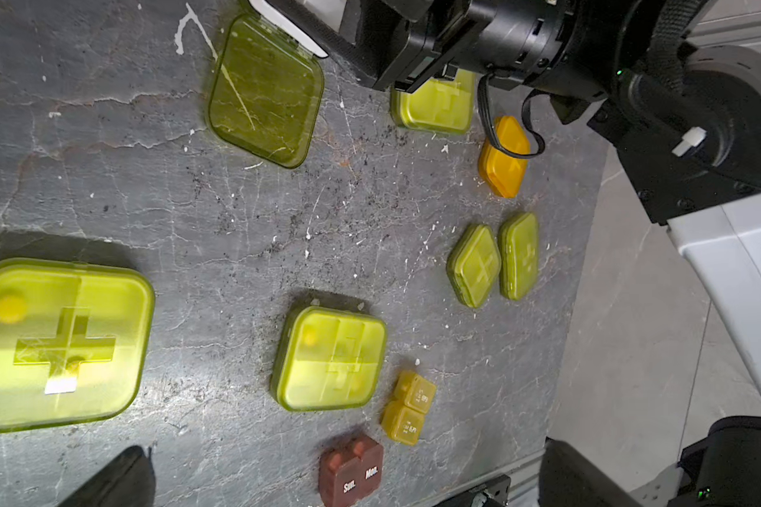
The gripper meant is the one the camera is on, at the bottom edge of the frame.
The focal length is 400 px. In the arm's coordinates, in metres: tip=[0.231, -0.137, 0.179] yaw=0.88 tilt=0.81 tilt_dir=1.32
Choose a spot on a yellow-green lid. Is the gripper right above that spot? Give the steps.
Yellow-green lid: at (58, 323)
Going straight down, the gripper lands at: (147, 321)
Error right in the picture ≈ -0.037 m
Error up in the picture ≈ 0.008 m
Picture right, in the arm's axes = (cos(yaw), sin(yaw)) = (cos(0.88), sin(0.88)) = (0.637, 0.771)
Picture up, in the arm's axes = (-sin(yaw), cos(yaw)) = (-0.771, 0.637)
Move = error right × picture right + error up × picture up = -0.037 × (0.637, 0.771) + 0.008 × (-0.771, 0.637) = (-0.030, -0.023) m
Target = tip + move = (0.231, -0.137) + (-0.030, -0.023) = (0.201, -0.160) m
Distance to move = √((-0.030)² + (-0.023)²) = 0.038 m
Lined up (within 0.02 m)? 0.038 ≥ 0.02, so no
